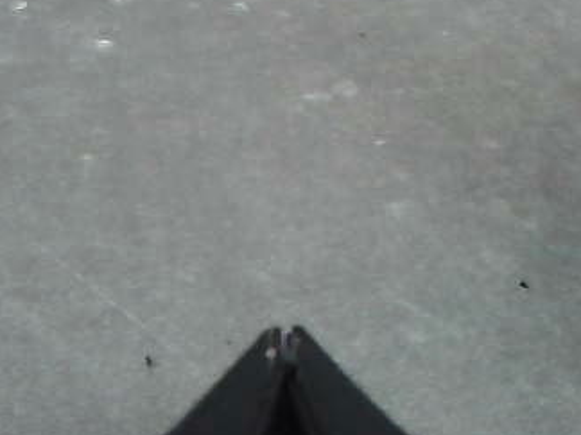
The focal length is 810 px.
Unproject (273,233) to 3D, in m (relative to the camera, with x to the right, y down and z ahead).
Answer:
(-0.007, 0.007, 0.342)

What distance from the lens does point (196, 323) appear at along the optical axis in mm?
299

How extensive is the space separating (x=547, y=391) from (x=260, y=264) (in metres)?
0.12

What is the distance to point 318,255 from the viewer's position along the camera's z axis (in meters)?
0.33

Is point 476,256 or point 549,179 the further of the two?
point 549,179

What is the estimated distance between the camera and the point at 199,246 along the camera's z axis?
1.096 ft

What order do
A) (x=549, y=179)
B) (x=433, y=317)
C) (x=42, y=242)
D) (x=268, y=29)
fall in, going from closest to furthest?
1. (x=433, y=317)
2. (x=42, y=242)
3. (x=549, y=179)
4. (x=268, y=29)

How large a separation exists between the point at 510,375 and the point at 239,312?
99mm

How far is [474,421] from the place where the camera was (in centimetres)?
26.7

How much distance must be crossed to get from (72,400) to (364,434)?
19.5 centimetres

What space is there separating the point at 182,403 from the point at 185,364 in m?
0.02

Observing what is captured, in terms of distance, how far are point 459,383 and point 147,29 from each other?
32.2 centimetres

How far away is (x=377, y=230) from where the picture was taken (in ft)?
1.14

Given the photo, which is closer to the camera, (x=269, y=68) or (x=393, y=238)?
(x=393, y=238)

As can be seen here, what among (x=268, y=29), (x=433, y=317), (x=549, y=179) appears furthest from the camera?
(x=268, y=29)

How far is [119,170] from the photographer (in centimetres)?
37.7

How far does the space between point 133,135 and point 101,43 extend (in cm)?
11.0

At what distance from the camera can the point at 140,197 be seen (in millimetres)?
360

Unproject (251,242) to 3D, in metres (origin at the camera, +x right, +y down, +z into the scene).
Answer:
(-0.016, 0.010, 0.337)

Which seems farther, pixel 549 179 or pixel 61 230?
pixel 549 179

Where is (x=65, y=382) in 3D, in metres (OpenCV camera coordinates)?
(-0.075, 0.055, 0.275)

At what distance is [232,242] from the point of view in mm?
337

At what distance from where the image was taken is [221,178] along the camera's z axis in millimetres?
375
